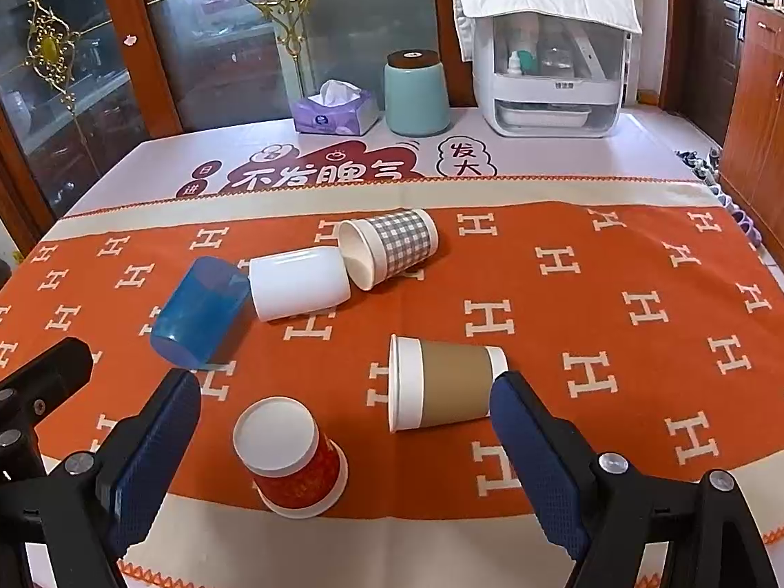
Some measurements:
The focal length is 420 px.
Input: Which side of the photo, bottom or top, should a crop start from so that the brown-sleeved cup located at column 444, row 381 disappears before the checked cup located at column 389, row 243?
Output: Bottom
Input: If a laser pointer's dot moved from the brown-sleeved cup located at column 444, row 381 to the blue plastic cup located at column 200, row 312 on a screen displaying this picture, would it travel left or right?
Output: Left
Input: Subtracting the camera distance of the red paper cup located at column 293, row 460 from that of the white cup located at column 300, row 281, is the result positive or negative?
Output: Positive
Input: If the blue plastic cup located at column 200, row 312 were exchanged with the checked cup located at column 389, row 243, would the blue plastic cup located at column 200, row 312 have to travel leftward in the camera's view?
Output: No
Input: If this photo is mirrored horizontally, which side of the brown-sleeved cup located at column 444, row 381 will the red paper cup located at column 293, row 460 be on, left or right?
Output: Right
